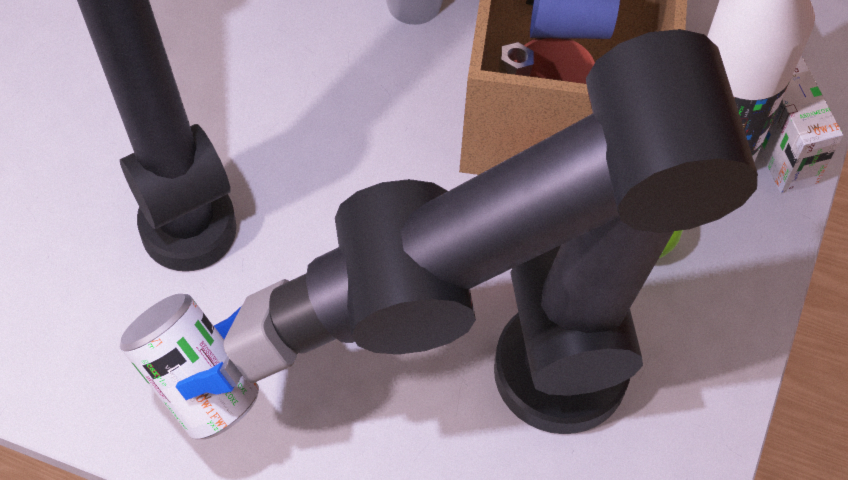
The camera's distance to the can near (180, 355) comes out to 1.17 m.
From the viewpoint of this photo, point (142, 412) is 1.33 m away.
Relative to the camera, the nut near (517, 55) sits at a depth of 1.41 m.
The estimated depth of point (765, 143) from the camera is 1.47 m.
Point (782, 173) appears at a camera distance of 1.44 m.
